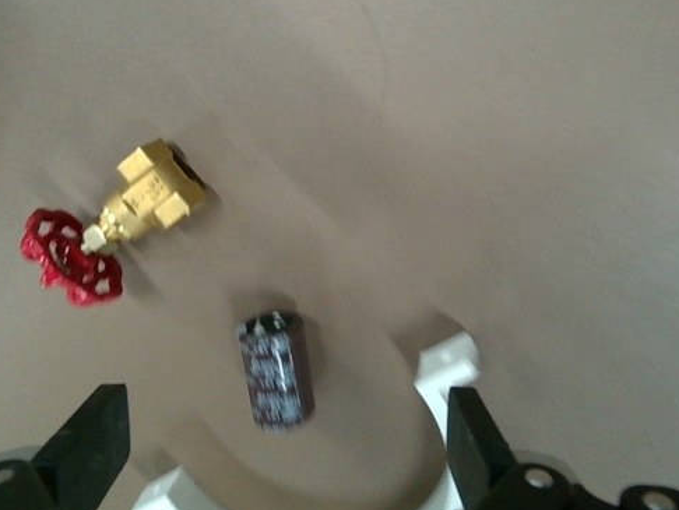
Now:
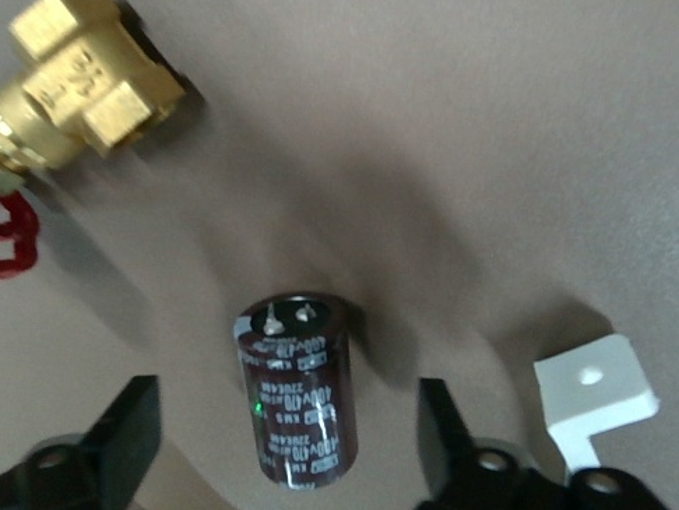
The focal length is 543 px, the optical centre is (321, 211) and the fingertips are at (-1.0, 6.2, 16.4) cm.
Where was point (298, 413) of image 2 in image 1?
[273, 381]
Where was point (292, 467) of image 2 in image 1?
[271, 416]
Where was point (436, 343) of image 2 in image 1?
[361, 340]
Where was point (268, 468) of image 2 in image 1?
[258, 420]
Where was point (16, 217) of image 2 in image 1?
[108, 267]
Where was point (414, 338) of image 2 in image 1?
[347, 338]
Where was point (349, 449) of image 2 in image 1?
[306, 405]
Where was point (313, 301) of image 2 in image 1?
[284, 314]
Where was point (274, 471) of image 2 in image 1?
[261, 421]
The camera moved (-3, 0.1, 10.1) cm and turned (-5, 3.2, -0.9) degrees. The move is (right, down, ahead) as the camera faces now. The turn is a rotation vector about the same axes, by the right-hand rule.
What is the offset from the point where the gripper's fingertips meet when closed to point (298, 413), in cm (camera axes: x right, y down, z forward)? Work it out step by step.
In image 1: (273, 381)
Lens distortion: small
Without the rotation = (273, 381) rotated by (5, -3.2, 0.9) degrees = (241, 330)
Shift in y = 330 - 413 = -83 px
Pixels from centre = 330 - 211 = 119 px
Depth = (focal length × move down - pixels from centre × move ahead) / shift = (543 × 0.1 - 119 × 10.1) / (-83) = (54.3 - 1201.9) / (-83) = -1147.6 / (-83) = 13.8 cm
Right of the camera = (x - centre x) × depth / focal length = (298 - 321) × 13.8 / 543 = -0.6 cm
Down from the camera = (y - centre y) × depth / focal length = (413 - 211) × 13.8 / 543 = 5.1 cm
From the fingertips = (right, down, depth) - fingertips = (-0.6, 5.1, 13.8) - (-1.0, 6.2, 16.4) = (0.4, -1.1, -2.6) cm
Between the fingers? maybe
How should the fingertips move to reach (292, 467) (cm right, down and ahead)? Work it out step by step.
In image 1: (271, 416)
Lens distortion: small
Without the rotation = (271, 416) rotated by (5, -3.2, 0.9) degrees = (239, 364)
Shift in y = 364 - 467 = -103 px
Pixels from centre = 364 - 211 = 153 px
Depth = (focal length × move down - pixels from centre × move ahead) / shift = (543 × 0.1 - 153 × 10.1) / (-103) = (54.3 - 1545.3) / (-103) = -1491 / (-103) = 14.5 cm
Right of the camera = (x - centre x) × depth / focal length = (292 - 321) × 14.5 / 543 = -0.8 cm
Down from the camera = (y - centre y) × depth / focal length = (467 - 211) × 14.5 / 543 = 6.8 cm
From the fingertips = (right, down, depth) - fingertips = (-0.8, 6.8, 14.5) - (-1.0, 6.2, 16.4) = (0.2, 0.6, -1.9) cm
Between the fingers? yes
